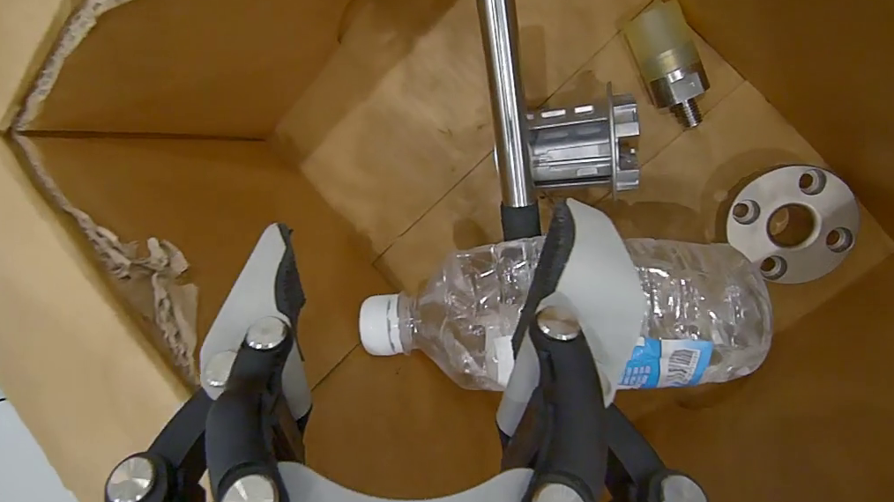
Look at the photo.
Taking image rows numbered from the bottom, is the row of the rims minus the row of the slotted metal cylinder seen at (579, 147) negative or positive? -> negative
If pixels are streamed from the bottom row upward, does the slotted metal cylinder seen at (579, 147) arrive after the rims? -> yes
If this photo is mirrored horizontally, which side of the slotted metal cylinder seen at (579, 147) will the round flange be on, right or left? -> left
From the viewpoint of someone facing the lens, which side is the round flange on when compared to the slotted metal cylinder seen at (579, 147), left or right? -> left
